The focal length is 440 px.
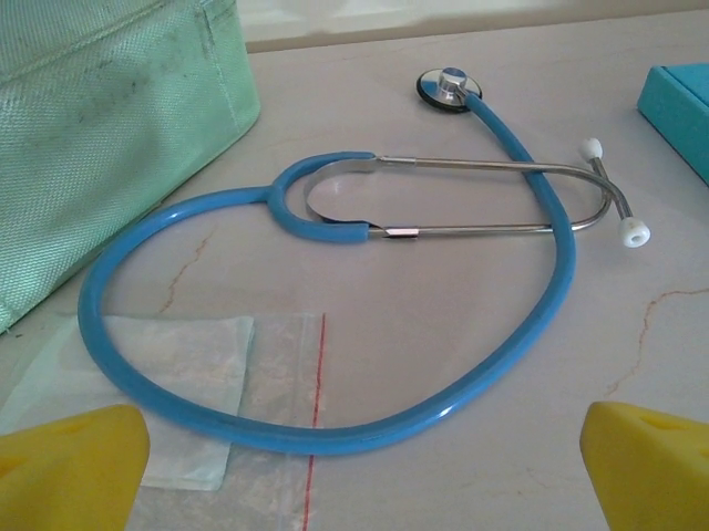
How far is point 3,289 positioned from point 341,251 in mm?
145

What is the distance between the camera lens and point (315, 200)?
0.784 ft

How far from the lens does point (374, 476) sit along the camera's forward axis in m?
0.145

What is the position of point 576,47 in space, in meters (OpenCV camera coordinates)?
(0.181, -0.178, 0.353)

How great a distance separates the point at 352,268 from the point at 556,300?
0.089 metres

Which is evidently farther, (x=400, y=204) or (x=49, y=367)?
(x=400, y=204)

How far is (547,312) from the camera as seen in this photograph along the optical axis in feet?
0.565

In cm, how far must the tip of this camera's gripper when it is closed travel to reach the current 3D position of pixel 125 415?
4.9

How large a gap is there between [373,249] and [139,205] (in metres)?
0.124

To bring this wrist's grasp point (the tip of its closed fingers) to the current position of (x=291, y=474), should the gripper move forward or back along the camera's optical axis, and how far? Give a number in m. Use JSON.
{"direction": "forward", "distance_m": 0.052}

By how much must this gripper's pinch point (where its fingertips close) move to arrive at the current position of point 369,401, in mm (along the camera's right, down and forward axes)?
(4, 16, 69)

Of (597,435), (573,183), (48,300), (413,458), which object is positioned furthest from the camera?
(573,183)

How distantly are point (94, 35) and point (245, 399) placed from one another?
0.169 metres

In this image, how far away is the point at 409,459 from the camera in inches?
5.82

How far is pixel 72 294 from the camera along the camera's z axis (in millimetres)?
199

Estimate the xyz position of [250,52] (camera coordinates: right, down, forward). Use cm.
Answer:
(-9.7, -19.8, 40.3)

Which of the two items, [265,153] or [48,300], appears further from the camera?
[265,153]

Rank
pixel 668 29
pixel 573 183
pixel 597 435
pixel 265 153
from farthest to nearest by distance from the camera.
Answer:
pixel 668 29 → pixel 265 153 → pixel 573 183 → pixel 597 435

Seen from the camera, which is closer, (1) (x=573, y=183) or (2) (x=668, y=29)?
(1) (x=573, y=183)

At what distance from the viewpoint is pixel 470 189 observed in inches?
9.37

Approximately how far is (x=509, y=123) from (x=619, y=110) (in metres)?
0.077

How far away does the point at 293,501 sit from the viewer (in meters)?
0.140

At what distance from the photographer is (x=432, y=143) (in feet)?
0.886

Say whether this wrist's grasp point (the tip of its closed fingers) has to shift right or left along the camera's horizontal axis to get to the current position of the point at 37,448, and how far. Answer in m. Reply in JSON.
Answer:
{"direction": "left", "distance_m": 0.055}

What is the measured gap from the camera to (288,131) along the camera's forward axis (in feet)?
0.937

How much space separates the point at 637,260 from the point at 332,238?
144 mm

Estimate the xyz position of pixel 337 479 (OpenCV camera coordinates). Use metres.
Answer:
(-0.006, 0.072, 0.145)
